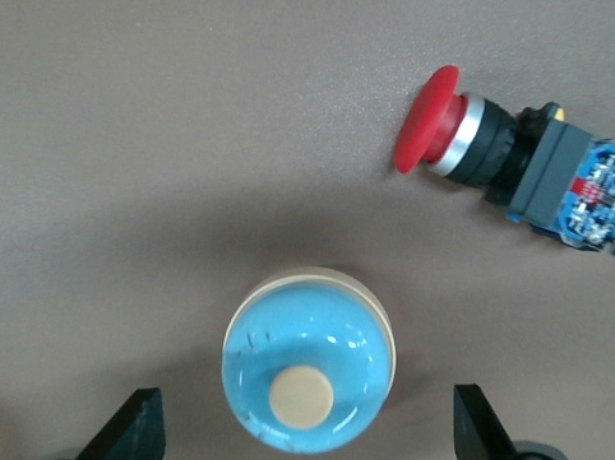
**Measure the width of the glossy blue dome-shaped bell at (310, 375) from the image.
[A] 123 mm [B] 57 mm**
B

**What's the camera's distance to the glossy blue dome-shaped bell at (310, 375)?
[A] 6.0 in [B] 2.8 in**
A

